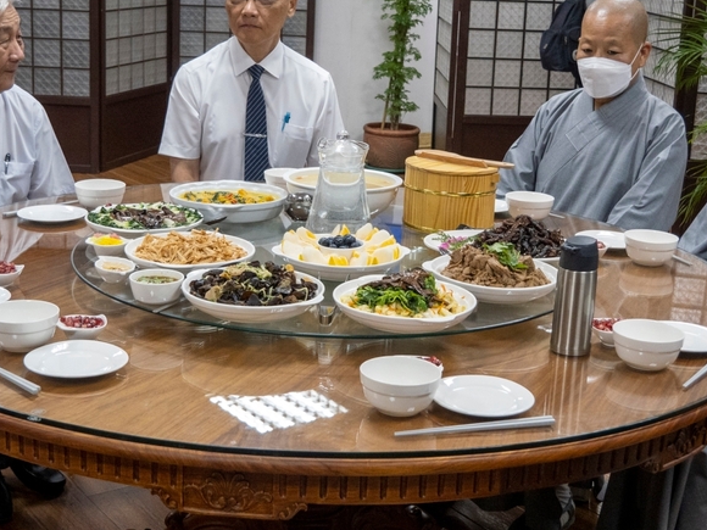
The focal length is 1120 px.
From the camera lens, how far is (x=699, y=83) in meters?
5.84

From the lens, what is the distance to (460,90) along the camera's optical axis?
23.1ft

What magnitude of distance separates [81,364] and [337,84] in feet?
20.6

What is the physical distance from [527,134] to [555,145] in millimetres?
141

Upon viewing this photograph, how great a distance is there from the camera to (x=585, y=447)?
5.28 feet

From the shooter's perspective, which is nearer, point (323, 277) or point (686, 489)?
point (323, 277)

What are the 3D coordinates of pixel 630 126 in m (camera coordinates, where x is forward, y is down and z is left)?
(3.14, -0.39, -0.78)

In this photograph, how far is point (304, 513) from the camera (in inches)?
84.5

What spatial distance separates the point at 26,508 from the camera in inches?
117

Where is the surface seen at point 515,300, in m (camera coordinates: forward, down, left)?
(2.06, 0.07, -0.30)

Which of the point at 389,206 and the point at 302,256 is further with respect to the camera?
the point at 389,206

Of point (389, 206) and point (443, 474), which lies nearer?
point (443, 474)

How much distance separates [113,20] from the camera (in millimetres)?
7017

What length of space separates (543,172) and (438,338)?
4.61 feet

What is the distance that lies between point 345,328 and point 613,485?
3.29 ft

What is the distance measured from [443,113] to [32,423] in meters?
6.38

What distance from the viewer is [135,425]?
62.7 inches

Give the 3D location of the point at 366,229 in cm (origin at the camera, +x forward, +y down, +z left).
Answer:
(231, -7, -3)

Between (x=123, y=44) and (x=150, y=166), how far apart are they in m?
0.80

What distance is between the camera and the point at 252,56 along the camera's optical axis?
11.4 ft

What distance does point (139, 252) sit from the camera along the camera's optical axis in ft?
7.18

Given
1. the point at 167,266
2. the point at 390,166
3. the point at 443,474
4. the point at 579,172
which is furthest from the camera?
the point at 390,166

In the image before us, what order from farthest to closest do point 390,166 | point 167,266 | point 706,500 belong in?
point 390,166
point 706,500
point 167,266
